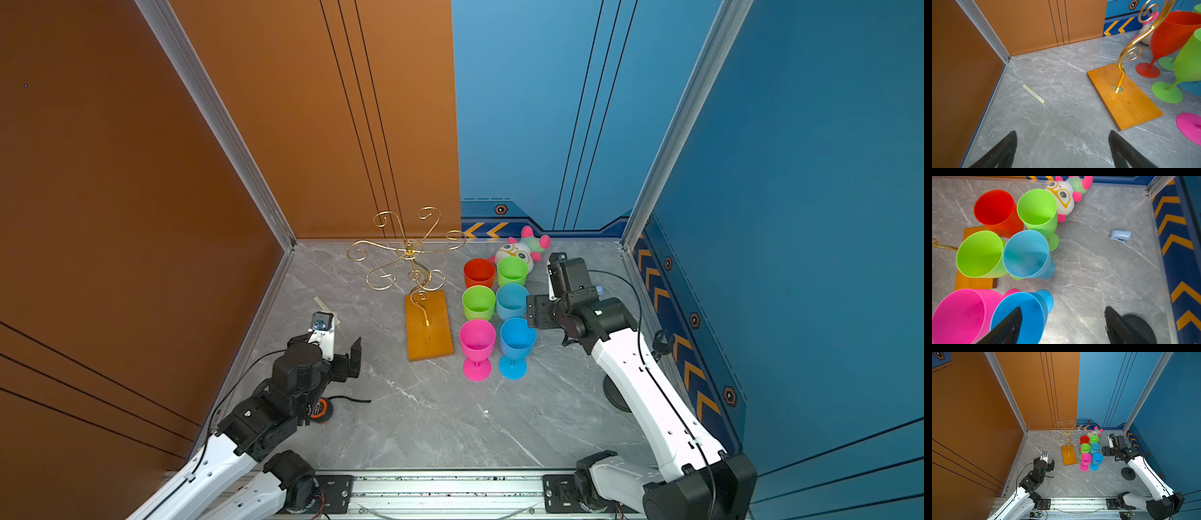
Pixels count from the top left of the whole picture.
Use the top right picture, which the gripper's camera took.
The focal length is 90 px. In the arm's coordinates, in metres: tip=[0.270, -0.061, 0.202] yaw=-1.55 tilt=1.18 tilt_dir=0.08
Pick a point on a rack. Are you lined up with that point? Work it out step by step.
Rack: pixel (1120, 80)
Spot straight below the gripper: (1074, 155)
Offset right in the picture: about 0.154 m
Offset up in the picture: about 0.160 m
Picture right, in the arm's axes = (cos(yaw), sin(yaw)) = (cos(-1.55), sin(-1.55)) = (0.021, -1.000)
Picture up, in the arm's axes = (-sin(yaw), cos(yaw)) = (1.000, 0.021)
Move = offset right * picture right + offset up * picture up = 0.154 * (0.021, -1.000) + 0.160 * (1.000, 0.021) = (0.163, -0.151) m
Goal = tip + move = (0.270, -0.061) + (0.163, -0.151) = (0.433, -0.212) m
Distance to move = sqrt(0.163^2 + (-0.151)^2) = 0.222 m
Lined up (within 0.02 m)? 0.222 >= 0.02, so no
